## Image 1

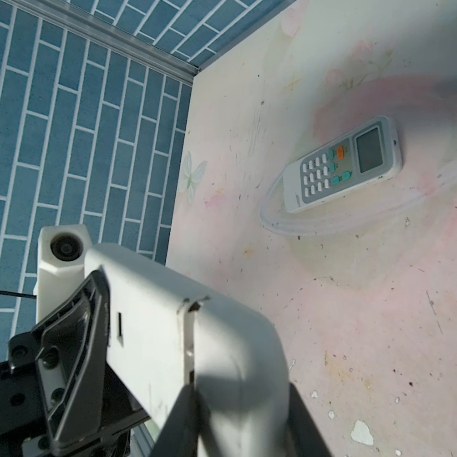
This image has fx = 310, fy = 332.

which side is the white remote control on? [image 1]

right

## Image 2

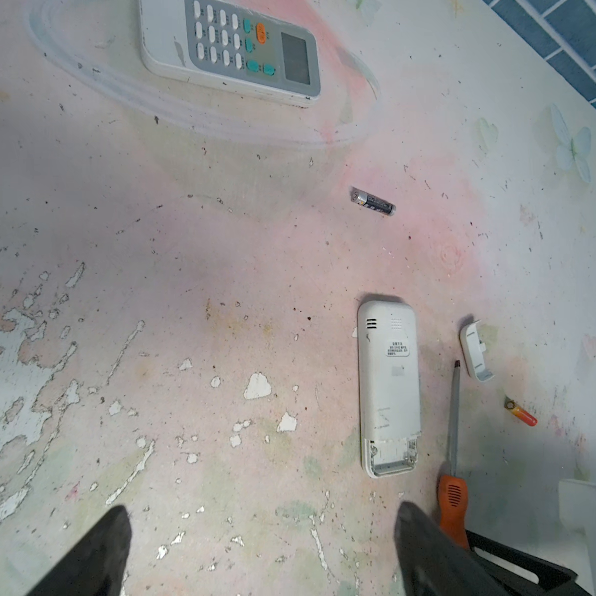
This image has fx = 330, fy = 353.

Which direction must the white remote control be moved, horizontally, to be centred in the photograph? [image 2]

left

